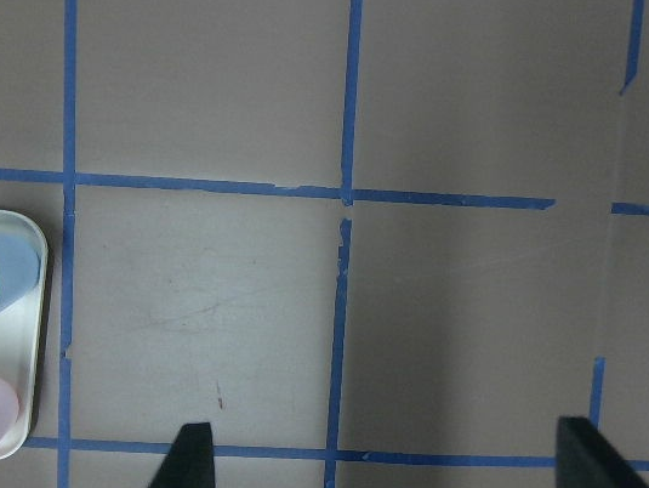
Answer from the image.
Looking through the camera, pixel (517, 38) is about 48 cm away.
Checking pixel (180, 469) against pixel (387, 30), the farther from the camera turns out to be pixel (387, 30).
The depth of pixel (335, 125) is 49 cm.
The camera is separated from pixel (322, 369) by 51 cm.
